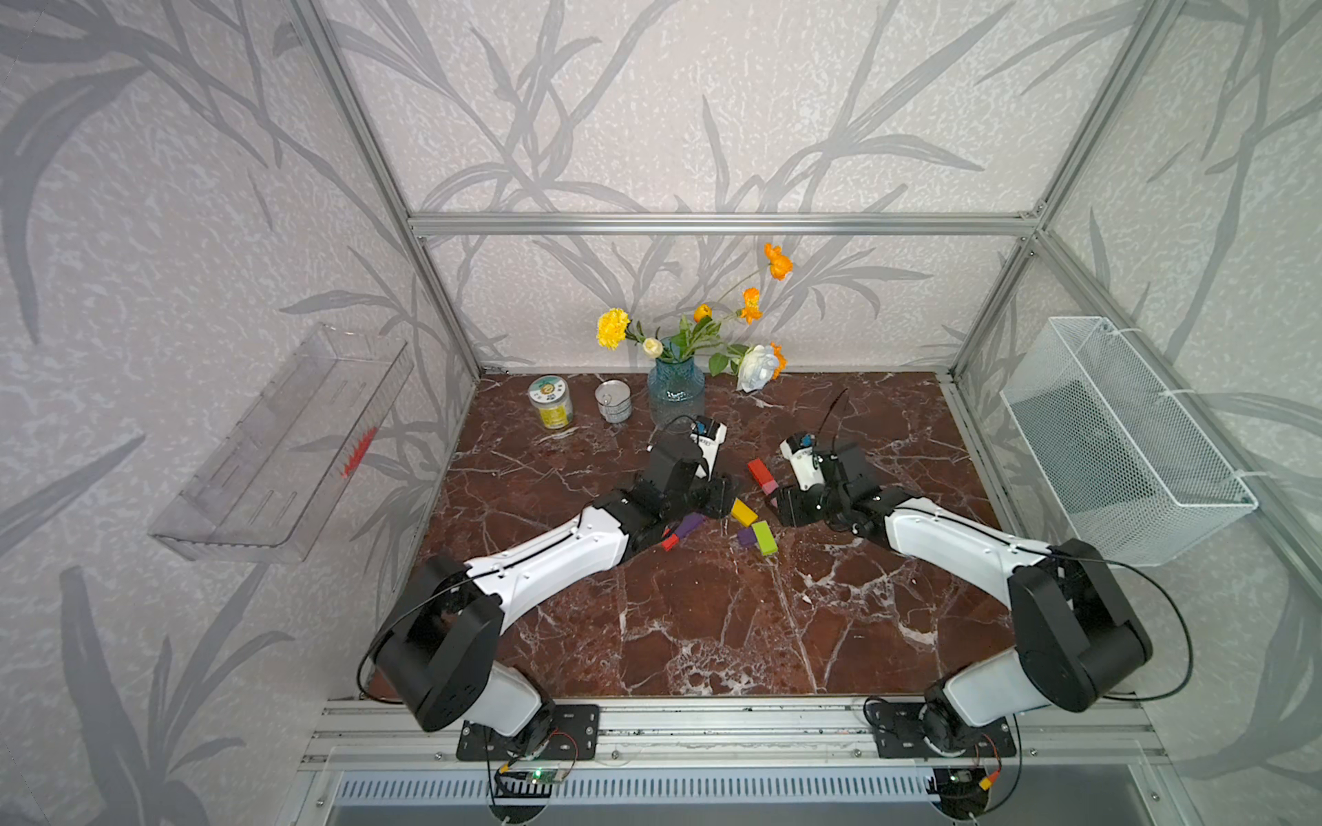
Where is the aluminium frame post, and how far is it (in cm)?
(443, 303), 108.0 cm
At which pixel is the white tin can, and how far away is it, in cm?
(613, 395), 110.7 cm
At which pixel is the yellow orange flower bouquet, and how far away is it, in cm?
(756, 365), 85.1 cm
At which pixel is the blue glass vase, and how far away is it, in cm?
(677, 389), 103.7 cm
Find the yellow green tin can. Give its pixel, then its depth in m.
(552, 395), 1.070 m
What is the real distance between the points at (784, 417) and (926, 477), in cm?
31.8
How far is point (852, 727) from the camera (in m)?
0.77
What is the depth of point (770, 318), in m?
1.17
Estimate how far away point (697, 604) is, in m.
0.88
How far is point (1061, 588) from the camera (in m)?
0.50
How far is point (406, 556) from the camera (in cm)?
98.6
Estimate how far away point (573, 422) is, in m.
1.14
